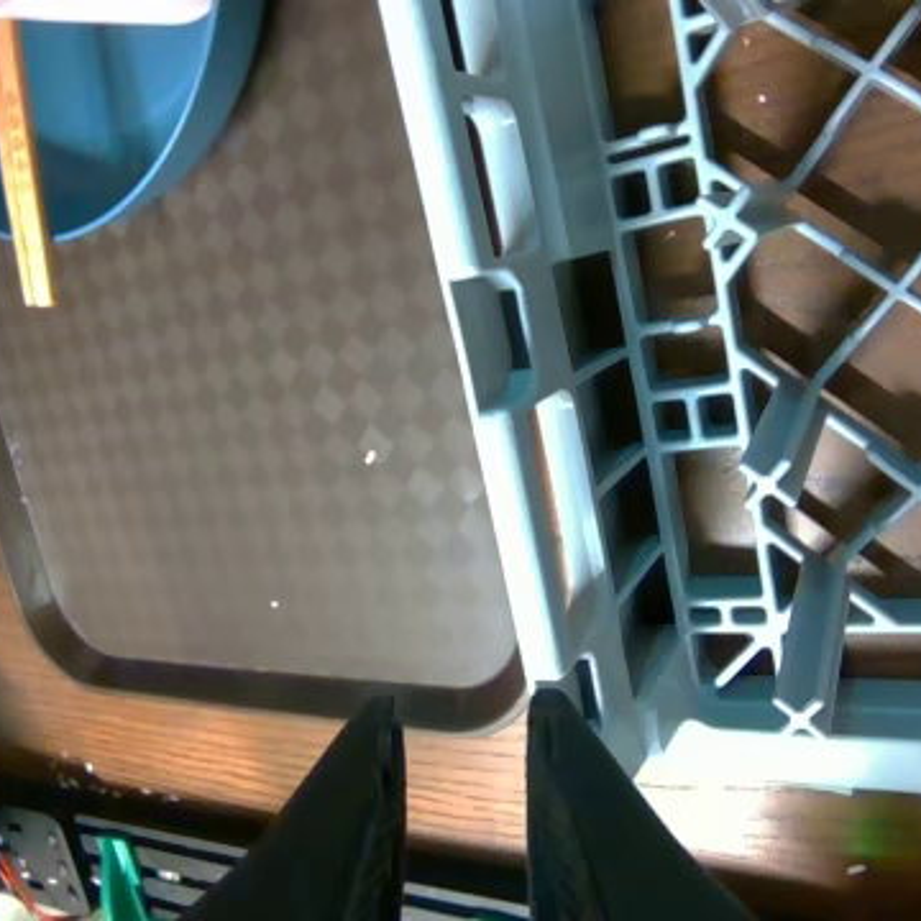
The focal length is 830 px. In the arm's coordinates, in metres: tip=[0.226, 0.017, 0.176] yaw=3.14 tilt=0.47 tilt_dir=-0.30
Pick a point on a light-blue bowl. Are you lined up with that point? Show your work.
Light-blue bowl: pixel (131, 85)
Where the gripper would land: (707, 423)
Offset right in the picture: about -0.228 m
Offset up in the picture: about 0.107 m
Picture right, in the arm's axes = (cos(yaw), sin(yaw)) = (cos(3.14), sin(3.14)) = (-1.000, 0.002)
Picture up, in the arm's axes = (-sin(yaw), cos(yaw)) = (-0.002, -1.000)
Move = offset right * picture right + offset up * picture up = -0.228 * (-1.000, 0.002) + 0.107 * (-0.002, -1.000) = (0.228, -0.107) m
Target = tip + move = (0.226, 0.017) + (0.228, -0.107) = (0.454, -0.090) m
Distance to move = sqrt(0.228^2 + (-0.107)^2) = 0.252 m
Lined up (within 0.02 m)? 0.252 >= 0.02, so no
